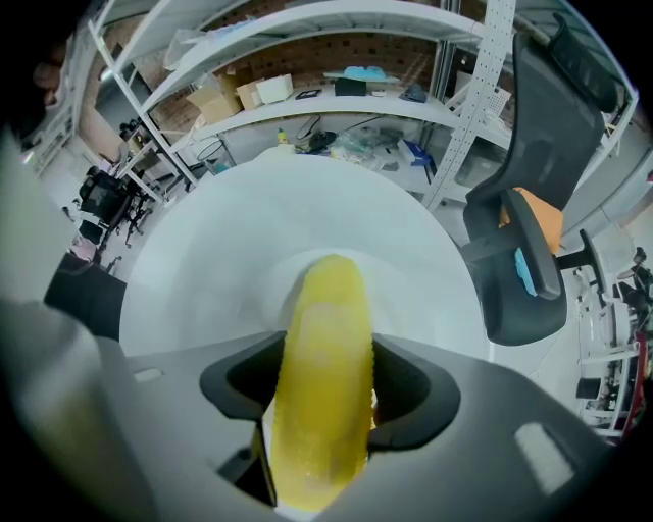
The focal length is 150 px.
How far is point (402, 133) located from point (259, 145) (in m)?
1.217

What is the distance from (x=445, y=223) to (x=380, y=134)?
76.5 centimetres

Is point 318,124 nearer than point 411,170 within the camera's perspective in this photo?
No

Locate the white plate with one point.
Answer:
[417,286]

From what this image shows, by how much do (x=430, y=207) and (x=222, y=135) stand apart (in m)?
1.932

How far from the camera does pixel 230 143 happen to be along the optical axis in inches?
47.82

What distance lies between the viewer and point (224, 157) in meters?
0.868

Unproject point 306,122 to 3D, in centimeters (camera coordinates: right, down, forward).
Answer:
(-17.0, -107.1, 98.0)

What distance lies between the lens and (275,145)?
3.663 ft

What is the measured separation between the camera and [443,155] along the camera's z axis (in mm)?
875

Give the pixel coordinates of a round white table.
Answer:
(194,235)

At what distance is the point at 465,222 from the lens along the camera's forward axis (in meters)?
0.426

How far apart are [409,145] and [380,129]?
0.255 meters

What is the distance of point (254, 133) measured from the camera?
1119mm

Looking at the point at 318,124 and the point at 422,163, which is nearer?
the point at 422,163

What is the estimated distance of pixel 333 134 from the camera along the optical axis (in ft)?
3.285

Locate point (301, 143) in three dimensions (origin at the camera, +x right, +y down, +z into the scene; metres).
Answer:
(-0.206, -0.892, 1.024)

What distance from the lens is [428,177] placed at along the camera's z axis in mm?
805

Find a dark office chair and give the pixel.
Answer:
(553, 120)
